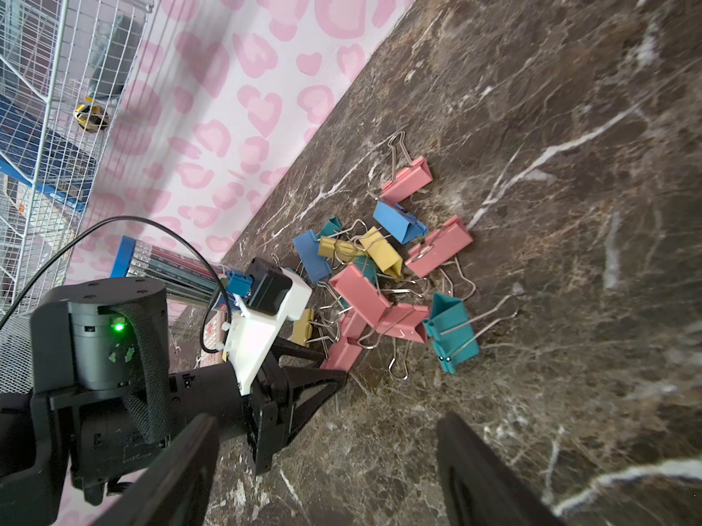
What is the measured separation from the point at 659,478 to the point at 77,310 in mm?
309

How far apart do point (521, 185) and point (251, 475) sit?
1.392 feet

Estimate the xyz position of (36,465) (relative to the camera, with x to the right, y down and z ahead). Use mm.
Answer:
(-172, 103, 143)

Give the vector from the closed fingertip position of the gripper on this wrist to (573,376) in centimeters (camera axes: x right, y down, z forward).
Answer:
(13.4, 0.9, 8.6)

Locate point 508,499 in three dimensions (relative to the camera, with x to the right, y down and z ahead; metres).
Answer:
(0.032, 0.046, 0.065)

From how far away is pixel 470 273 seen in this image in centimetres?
23.9

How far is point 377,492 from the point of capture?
24.4cm

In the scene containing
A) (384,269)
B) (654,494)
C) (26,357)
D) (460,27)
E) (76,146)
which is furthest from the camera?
(26,357)

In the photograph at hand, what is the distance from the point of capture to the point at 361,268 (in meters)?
0.283

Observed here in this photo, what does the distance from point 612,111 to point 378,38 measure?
1.128ft

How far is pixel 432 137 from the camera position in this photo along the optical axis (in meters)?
0.300

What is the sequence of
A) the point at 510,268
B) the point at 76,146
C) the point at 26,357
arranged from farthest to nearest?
the point at 26,357
the point at 76,146
the point at 510,268

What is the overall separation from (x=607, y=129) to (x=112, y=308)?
32.0 centimetres

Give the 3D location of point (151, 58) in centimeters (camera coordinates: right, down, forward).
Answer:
(-27.9, -26.6, 38.2)

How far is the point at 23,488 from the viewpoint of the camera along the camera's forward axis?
0.450ft

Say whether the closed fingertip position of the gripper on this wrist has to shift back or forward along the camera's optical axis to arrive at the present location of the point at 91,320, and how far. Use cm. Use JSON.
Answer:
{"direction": "forward", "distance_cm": 6.3}

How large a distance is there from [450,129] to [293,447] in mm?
351

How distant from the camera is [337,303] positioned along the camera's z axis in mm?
336

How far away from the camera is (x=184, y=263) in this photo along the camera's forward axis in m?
0.388

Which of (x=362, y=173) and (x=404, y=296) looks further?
(x=362, y=173)

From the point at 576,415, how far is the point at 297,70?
0.486m

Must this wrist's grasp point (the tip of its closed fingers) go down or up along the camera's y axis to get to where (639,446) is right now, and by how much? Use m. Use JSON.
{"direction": "down", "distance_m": 0.032}

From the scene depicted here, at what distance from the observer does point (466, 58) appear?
29.5 centimetres

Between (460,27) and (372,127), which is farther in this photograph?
(372,127)

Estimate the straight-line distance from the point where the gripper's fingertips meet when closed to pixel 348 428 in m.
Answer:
0.210

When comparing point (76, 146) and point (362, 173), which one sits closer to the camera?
point (362, 173)

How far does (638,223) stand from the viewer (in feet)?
0.589
